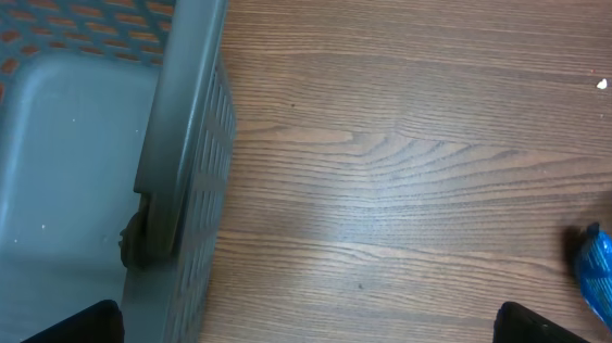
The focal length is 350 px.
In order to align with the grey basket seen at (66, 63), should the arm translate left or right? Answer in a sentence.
Relative to the end effector, the grey basket seen at (66, 63) falls on the left.
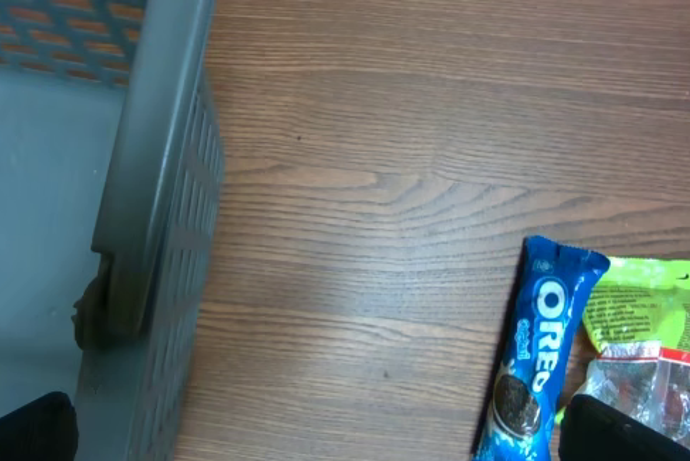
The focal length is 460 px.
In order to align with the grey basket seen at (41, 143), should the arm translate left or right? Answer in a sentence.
Relative to the end effector, the grey basket seen at (41, 143) falls on the left.
